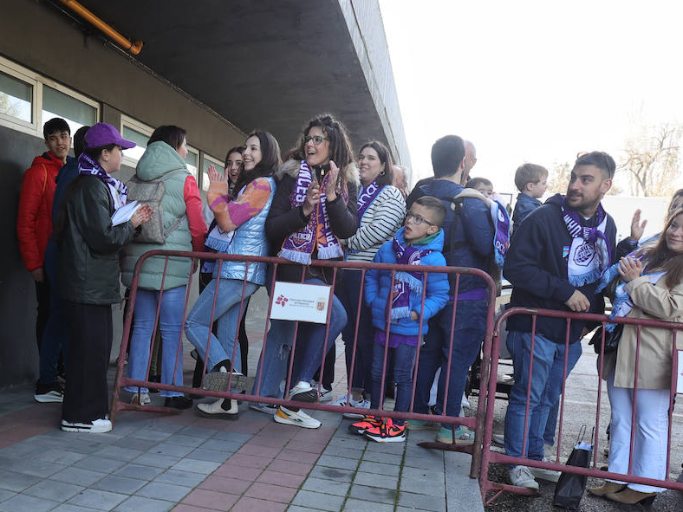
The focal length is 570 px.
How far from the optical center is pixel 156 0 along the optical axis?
4888mm

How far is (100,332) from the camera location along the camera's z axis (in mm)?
3616

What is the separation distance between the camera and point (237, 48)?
19.7 feet

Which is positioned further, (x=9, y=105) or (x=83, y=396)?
(x=9, y=105)

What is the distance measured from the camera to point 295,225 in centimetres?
398

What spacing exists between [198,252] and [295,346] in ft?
3.26

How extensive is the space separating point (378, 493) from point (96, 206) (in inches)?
93.9

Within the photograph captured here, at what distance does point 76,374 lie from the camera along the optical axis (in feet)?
11.8

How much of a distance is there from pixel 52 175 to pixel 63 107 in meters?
1.08

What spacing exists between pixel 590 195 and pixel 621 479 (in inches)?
67.6

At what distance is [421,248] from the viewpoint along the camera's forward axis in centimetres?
413

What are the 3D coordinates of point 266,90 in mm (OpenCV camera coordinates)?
(-1004, -2201, 7610)

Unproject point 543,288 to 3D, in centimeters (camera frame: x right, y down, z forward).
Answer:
(127, 21, 358)

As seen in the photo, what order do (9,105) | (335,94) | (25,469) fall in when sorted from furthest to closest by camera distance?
(335,94), (9,105), (25,469)

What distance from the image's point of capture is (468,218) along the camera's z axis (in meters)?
4.10

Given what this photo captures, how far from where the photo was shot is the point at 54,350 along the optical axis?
4.39 metres

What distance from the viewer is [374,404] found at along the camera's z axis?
466cm

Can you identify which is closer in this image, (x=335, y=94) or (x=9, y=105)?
(x=9, y=105)

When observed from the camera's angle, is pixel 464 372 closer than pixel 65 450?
No

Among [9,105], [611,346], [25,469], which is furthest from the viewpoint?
[9,105]

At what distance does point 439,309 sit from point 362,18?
12.2 feet

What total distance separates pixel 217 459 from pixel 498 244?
2.42m

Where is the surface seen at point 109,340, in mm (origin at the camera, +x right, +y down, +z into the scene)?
(-1544, 563, 3739)
